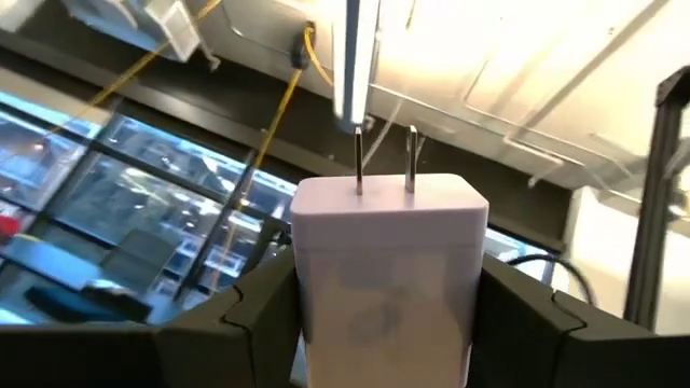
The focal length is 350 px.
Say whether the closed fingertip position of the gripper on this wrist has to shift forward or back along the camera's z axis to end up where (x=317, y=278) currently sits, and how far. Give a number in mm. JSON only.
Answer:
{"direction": "back", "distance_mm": 27}

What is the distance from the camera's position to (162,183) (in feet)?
11.15

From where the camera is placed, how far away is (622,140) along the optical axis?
106.94 inches

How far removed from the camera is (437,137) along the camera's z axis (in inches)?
139.34

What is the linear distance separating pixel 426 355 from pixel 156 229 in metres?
3.68

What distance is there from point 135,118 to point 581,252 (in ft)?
14.51

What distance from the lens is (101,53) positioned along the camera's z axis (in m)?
3.54

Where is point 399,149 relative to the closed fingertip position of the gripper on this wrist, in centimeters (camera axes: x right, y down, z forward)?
(50.0, -50.0, 337.9)

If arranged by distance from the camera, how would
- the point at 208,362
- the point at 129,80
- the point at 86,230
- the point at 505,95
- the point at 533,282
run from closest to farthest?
the point at 208,362
the point at 533,282
the point at 505,95
the point at 86,230
the point at 129,80

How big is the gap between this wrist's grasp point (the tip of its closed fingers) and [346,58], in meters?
2.36

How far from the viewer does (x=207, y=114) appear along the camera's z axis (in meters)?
3.44

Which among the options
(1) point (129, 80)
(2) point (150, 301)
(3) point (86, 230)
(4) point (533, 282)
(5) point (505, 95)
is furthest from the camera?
(1) point (129, 80)

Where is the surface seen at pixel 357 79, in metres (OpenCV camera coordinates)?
(0.064, -0.838, 2.471)

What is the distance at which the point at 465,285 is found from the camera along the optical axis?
8.3cm

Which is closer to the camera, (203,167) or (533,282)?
(533,282)

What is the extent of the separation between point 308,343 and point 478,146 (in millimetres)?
3579

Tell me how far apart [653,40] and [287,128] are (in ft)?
9.25

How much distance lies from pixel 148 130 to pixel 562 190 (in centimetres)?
418.5

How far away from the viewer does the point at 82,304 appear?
6.997 feet

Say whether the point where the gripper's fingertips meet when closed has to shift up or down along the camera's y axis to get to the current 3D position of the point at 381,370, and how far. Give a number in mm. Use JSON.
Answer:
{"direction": "down", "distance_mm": 27}

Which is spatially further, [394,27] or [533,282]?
[394,27]

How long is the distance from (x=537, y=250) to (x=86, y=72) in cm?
473.0

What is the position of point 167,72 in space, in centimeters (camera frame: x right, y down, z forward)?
(-186.6, -128.9, 357.8)

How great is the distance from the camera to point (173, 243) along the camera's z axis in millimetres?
2758

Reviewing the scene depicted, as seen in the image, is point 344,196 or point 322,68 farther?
point 322,68

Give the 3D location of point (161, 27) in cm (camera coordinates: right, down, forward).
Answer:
(-151.2, -137.4, 279.2)

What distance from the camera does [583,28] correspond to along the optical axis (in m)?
2.13
